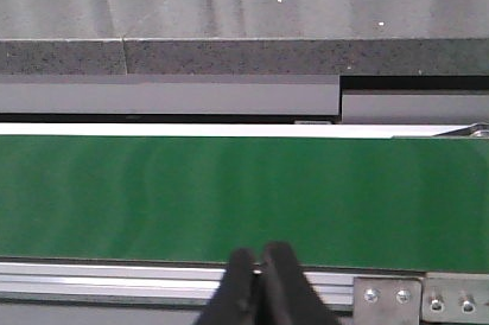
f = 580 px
Query: what move, relative to the hand itself, reaches the metal bracket
(1) right by 0.063 metres, up by 0.110 metres, forward by 0.142 metres
(2) right by 0.063 metres, down by 0.110 metres, forward by 0.142 metres
(3) left by 0.063 metres, down by 0.110 metres, forward by 0.142 metres
(4) left by 0.063 metres, up by 0.110 metres, forward by 0.142 metres
Result: (2)
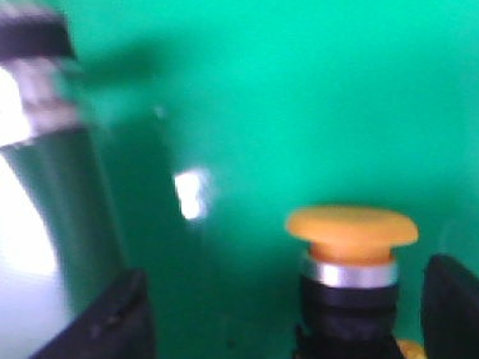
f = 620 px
Query: what move, relative to the hand itself, reaches the glossy green tray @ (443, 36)
(1) right by 0.051 metres, up by 0.031 metres, forward by 0.105 metres
(2) right by 0.051 metres, down by 0.031 metres, forward by 0.105 metres
(3) left by 0.051 metres, down by 0.031 metres, forward by 0.105 metres
(4) left by 0.051 metres, up by 0.031 metres, forward by 0.105 metres
Result: (1)
